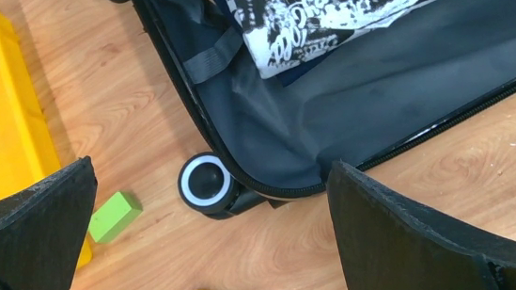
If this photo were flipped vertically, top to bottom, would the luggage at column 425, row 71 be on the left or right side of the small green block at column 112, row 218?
right
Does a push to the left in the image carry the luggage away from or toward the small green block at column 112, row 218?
toward
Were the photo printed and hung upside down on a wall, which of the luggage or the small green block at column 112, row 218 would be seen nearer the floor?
the luggage
